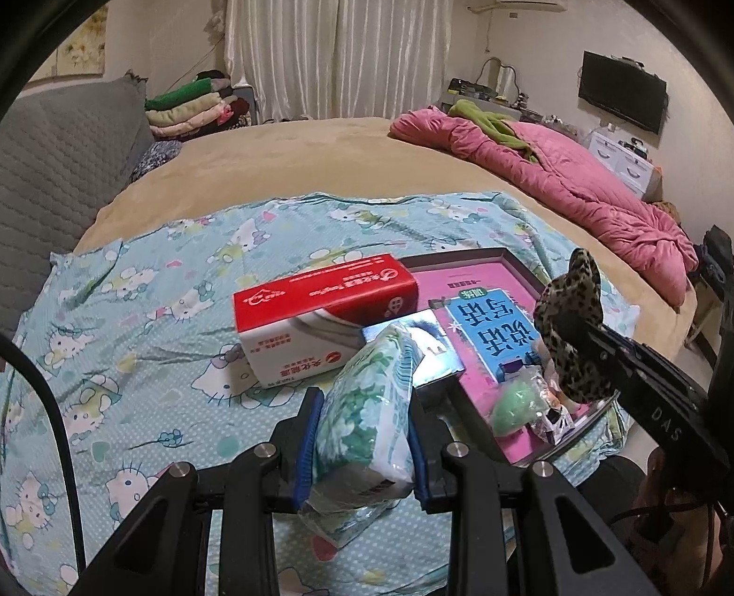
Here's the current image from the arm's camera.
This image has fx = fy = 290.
Is it the light-blue cartoon-print sheet at (145, 322) or the soft green-and-white tissue pack at (366, 416) that's farther from the camera? the light-blue cartoon-print sheet
how about pixel (366, 149), is it farther than 60 centimetres from the camera yep
I want to know how far pixel (278, 474) is from the camera. Measure in centimeters. 6.8 centimetres
